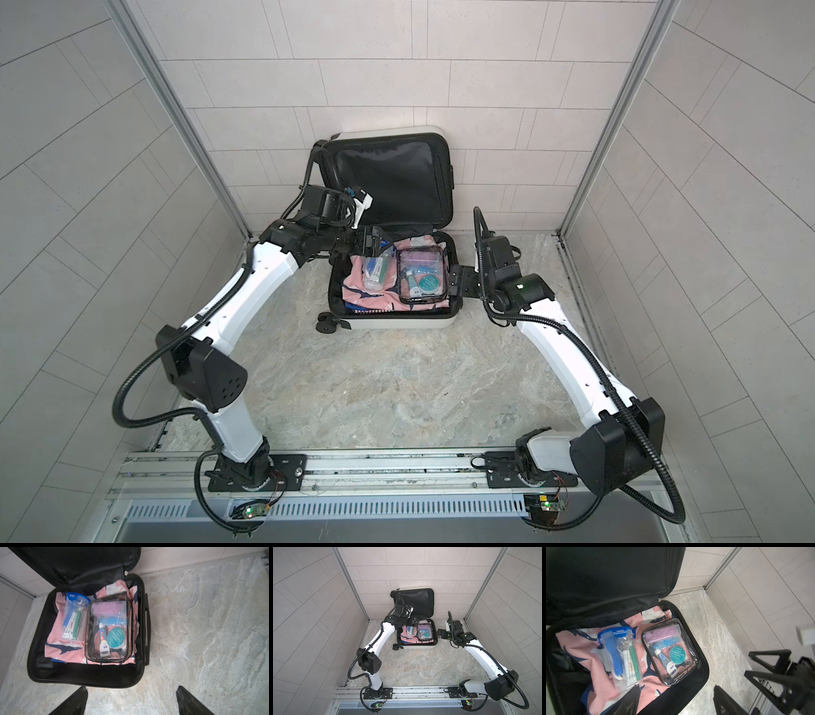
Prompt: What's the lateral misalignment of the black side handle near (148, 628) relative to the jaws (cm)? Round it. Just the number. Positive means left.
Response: -6

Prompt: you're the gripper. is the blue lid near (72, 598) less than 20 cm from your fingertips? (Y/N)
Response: N

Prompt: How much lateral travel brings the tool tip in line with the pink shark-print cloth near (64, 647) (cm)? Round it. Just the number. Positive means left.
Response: 22

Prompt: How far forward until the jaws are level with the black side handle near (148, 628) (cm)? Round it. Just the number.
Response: 20

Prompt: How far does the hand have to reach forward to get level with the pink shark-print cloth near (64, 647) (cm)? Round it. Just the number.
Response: 21

